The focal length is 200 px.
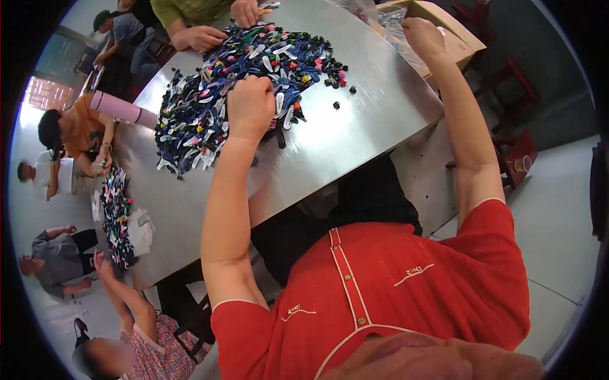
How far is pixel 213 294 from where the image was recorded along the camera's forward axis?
0.792 feet

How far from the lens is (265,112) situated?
0.282 meters

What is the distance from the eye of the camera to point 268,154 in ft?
1.164

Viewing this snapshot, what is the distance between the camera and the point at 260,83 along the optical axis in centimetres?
28.2

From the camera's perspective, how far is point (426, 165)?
39.39 inches

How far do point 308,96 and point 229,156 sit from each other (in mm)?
938

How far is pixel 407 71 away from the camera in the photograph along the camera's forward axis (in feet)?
1.049

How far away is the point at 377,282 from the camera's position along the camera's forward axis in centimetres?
23.4

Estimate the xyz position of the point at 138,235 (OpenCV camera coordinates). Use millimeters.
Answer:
(-527, 134, 420)

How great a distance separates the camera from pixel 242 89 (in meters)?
0.269

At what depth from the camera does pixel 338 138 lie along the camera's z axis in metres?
1.059

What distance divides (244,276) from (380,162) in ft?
1.328

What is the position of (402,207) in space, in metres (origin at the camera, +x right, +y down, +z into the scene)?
(0.235, 0.038, 0.452)

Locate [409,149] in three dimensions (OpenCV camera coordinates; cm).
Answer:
(58.3, -25.1, 100.9)
